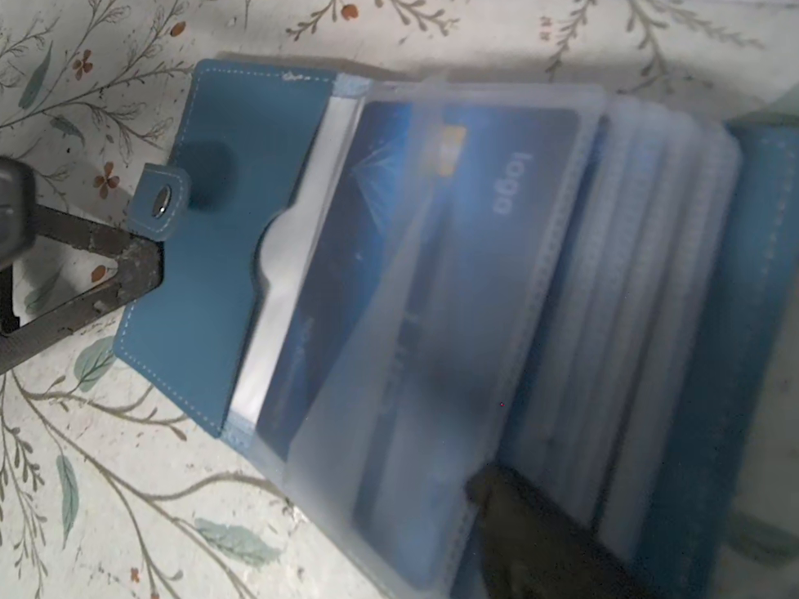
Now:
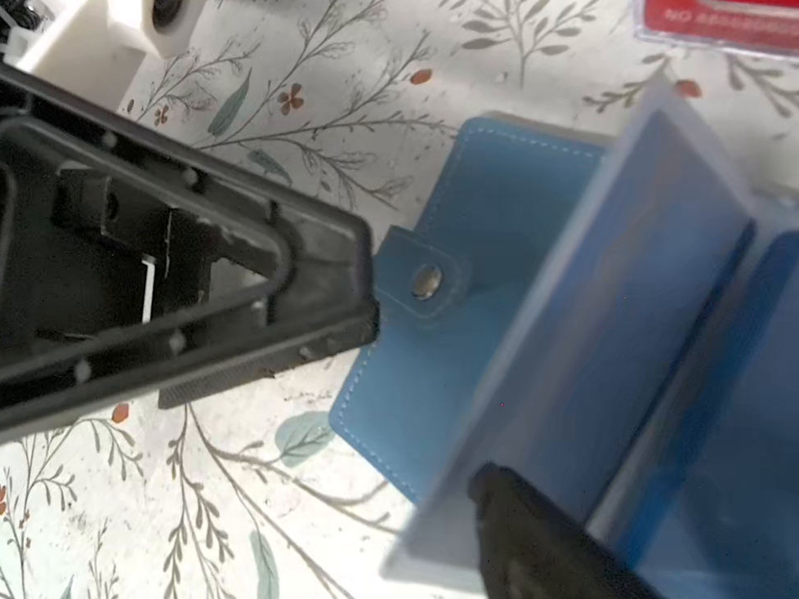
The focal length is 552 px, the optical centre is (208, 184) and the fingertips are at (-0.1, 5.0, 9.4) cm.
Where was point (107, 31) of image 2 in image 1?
out of view
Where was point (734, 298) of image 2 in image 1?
[343, 170]
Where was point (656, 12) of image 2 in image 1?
out of view
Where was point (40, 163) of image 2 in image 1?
out of view
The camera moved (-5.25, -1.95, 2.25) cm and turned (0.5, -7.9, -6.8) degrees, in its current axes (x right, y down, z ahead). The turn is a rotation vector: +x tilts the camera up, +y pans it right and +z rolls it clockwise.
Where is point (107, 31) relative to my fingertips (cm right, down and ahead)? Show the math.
Same point in image 1: out of view, so can't triangulate
Depth ~ 16.8 cm
Right of the camera ~ -3.1 cm
Down from the camera ~ -4.4 cm
From the fingertips = (right, down, depth) - fingertips = (-3.1, -4.4, 16.8) - (-0.1, 5.0, 9.4) = (-3.0, -9.4, 7.4) cm
Between the fingers? no
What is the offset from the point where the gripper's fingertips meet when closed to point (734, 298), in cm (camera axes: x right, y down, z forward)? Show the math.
Same point in image 1: (343, 170)
Lens distortion: small
Corrected for the turn = (343, 170) rotated by (-0.5, 7.9, 6.8) degrees = (427, 196)
Parallax in x = 427 - 734 = -307 px
Pixels from centre = 427 - 208 = 219 px
Depth = (focal length * move right - pixels from centre * move ahead) / parallax = (552 * (-5.25) - 219 * 2.25) / (-307) = (-2898 - 492.75) / (-307) = -3390.75 / (-307) = 11.0 cm
Right of the camera ~ 10.6 cm
Down from the camera ~ 2.1 cm
From the fingertips = (right, down, depth) - fingertips = (10.6, 2.1, 11.0) - (-0.1, 5.0, 9.4) = (10.7, -2.9, 1.6) cm
Between the fingers? no
